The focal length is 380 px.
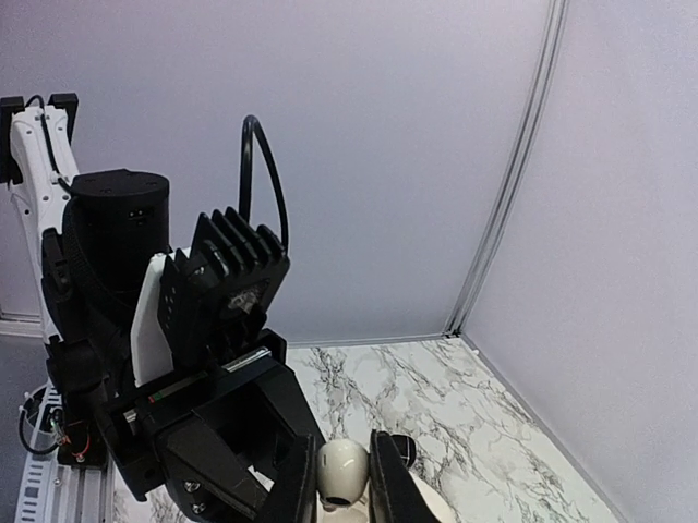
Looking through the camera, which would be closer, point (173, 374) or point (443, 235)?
point (173, 374)

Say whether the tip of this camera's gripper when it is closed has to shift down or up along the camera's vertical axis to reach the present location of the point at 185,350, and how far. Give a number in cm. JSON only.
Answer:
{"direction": "up", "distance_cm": 2.1}

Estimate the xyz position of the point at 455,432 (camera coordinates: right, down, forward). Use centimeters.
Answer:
(19.3, 28.8, 56.2)

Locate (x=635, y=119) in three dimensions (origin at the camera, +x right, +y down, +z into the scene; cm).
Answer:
(51.2, -24.2, 48.0)

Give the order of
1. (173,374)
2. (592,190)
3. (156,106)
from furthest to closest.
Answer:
(592,190) → (156,106) → (173,374)

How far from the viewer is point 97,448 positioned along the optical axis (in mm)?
369

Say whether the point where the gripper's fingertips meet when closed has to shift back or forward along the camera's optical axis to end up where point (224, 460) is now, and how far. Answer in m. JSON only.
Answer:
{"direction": "forward", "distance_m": 0.028}

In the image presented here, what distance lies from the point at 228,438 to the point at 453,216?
699mm

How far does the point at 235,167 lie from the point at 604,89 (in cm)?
68.2

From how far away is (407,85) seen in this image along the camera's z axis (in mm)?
598

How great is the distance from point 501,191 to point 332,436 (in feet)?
2.029

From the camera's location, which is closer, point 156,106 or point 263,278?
point 263,278

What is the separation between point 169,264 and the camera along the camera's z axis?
104 mm

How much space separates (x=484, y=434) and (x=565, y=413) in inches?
7.13

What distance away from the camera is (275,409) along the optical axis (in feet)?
0.489

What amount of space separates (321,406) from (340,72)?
0.530 metres

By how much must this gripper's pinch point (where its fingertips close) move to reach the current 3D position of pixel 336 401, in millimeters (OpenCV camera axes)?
(-6, 178, 486)

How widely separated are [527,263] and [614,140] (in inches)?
12.31

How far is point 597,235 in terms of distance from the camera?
566mm

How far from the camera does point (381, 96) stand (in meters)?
0.592

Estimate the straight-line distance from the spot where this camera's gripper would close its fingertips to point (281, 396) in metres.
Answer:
0.067

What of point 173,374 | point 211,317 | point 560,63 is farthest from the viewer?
point 560,63

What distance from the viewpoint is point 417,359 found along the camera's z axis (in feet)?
2.405

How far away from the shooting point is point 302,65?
0.525 m

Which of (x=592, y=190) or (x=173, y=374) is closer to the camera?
(x=173, y=374)

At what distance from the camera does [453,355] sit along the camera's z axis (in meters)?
0.767

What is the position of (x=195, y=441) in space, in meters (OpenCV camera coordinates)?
(-0.054, 0.069, 0.123)
